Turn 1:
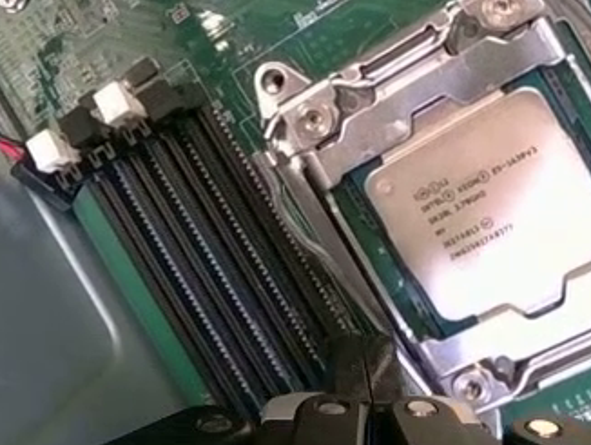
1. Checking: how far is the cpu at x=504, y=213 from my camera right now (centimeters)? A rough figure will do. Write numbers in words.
fifteen centimetres
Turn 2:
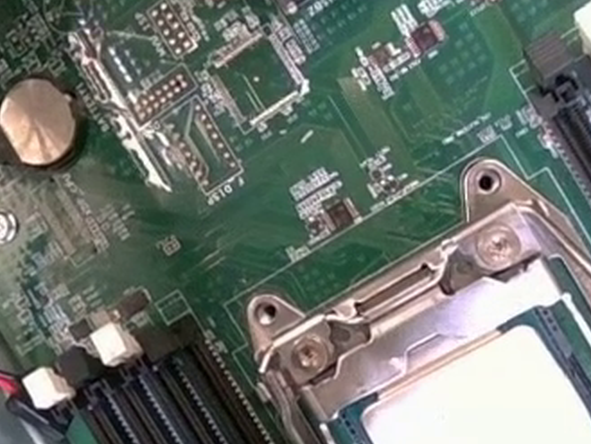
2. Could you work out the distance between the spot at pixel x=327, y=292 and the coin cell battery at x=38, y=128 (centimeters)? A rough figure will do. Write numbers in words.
eight centimetres
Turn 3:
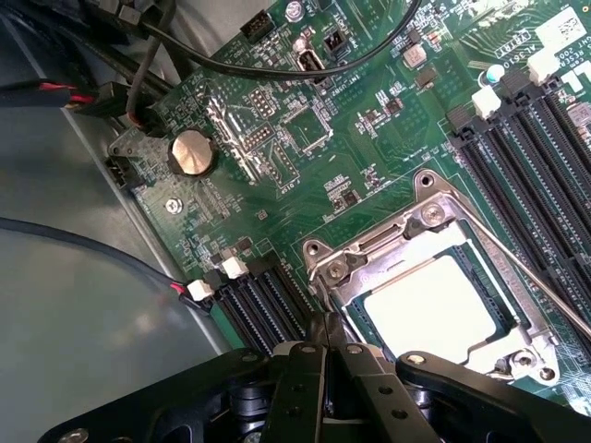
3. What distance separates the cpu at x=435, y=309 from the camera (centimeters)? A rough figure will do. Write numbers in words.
fifteen centimetres
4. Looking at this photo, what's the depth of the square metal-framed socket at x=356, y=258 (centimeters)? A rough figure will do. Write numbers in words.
fifteen centimetres
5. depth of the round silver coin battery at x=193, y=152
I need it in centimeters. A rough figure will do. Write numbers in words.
sixteen centimetres
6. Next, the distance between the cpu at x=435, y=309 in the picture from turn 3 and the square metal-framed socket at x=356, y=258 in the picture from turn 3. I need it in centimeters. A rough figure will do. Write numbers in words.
four centimetres
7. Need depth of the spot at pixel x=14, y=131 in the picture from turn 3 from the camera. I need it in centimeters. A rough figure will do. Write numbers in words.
fourteen centimetres
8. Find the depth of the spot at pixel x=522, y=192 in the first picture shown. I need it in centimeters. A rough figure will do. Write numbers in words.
fifteen centimetres
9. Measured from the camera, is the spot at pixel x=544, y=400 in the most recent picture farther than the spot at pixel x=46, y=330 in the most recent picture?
no
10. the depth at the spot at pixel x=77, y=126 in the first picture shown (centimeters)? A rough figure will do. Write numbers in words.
sixteen centimetres
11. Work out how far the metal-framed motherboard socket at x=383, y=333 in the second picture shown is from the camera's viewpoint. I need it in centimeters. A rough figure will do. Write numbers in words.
fifteen centimetres
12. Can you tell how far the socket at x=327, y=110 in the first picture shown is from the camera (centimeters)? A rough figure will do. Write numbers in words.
fifteen centimetres
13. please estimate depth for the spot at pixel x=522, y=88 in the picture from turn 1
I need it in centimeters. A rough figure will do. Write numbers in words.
fourteen centimetres
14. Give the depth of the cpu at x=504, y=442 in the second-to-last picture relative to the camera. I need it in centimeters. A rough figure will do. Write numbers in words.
fifteen centimetres
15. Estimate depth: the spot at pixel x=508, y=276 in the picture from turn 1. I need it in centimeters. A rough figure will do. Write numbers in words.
fifteen centimetres
